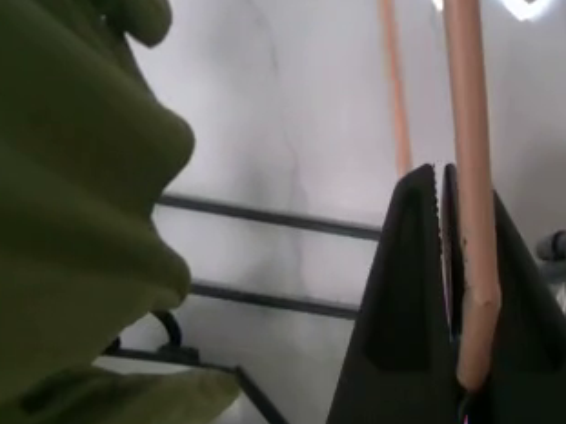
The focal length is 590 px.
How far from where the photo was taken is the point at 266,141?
1.107 metres

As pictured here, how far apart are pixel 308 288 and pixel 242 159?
26.5 centimetres

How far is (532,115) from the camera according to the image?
1061 mm

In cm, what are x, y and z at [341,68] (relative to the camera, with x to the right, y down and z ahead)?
(11.3, -27.5, 111.3)

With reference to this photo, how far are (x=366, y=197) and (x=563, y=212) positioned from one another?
0.372 metres

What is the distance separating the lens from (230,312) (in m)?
1.062

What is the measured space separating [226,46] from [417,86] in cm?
36.9

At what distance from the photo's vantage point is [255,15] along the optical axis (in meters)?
1.142

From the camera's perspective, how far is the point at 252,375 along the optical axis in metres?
1.045

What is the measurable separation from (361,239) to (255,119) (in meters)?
0.298

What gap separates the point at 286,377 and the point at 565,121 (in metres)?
0.705

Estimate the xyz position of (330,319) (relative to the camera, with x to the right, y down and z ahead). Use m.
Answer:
(0.086, 0.188, 1.040)

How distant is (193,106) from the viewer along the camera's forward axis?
3.706 feet

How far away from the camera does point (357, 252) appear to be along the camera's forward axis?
1053 millimetres

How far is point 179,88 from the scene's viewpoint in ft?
3.739

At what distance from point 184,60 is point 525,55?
651 mm

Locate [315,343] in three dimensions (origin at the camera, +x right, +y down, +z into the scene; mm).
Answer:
(60, 228, 1040)

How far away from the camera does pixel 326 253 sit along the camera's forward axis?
1.059 meters
